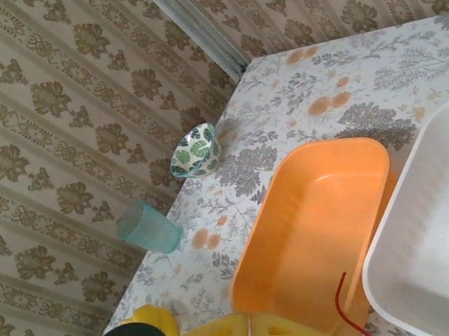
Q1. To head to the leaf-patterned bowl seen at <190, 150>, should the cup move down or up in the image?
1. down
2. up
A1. 2

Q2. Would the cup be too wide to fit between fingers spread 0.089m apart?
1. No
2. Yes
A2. 1

